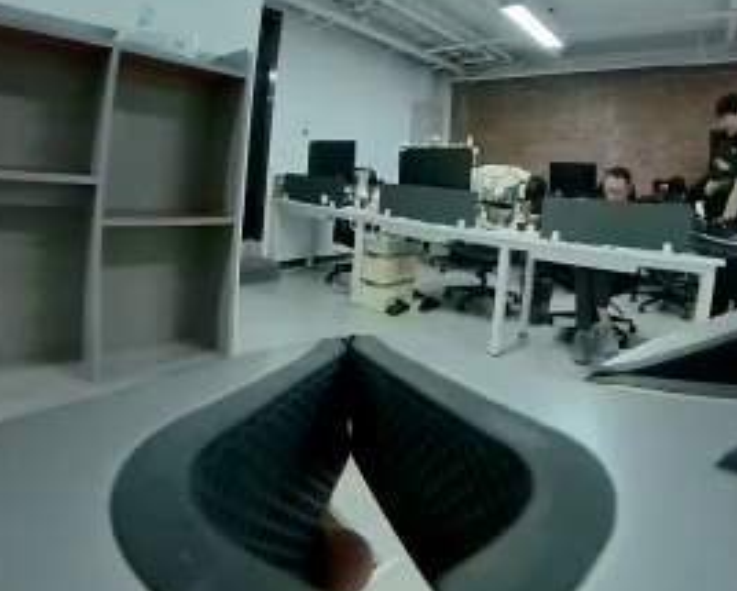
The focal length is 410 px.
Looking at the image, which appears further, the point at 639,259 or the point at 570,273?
the point at 570,273

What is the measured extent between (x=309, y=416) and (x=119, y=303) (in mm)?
800

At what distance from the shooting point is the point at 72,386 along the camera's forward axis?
623mm

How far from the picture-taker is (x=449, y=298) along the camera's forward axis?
3.835 meters

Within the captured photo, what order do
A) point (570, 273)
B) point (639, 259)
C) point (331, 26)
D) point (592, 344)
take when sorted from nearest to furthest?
1. point (639, 259)
2. point (592, 344)
3. point (570, 273)
4. point (331, 26)

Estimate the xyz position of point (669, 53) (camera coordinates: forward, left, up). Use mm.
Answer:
(3551, -3471, 2365)

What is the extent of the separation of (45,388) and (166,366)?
0.217m

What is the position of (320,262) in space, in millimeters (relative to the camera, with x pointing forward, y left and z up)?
(4606, 524, 346)

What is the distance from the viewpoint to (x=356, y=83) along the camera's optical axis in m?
4.269

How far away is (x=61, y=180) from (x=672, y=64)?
5403 mm

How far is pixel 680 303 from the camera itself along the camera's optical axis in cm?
347.2

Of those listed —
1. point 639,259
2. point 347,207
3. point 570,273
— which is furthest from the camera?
point 347,207

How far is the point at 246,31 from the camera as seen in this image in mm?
748

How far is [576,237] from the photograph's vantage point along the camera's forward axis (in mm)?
2263

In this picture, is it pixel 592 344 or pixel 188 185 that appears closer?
pixel 188 185

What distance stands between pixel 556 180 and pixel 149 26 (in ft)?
16.093

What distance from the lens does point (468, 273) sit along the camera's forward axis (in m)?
4.687

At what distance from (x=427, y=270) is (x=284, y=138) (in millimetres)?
2127

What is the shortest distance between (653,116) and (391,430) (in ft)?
17.642

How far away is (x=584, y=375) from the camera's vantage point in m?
2.433

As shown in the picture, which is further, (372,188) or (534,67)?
(534,67)

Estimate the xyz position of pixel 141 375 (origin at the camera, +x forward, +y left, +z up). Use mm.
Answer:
(710, 391, -161)

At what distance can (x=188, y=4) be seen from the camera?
24.86 inches
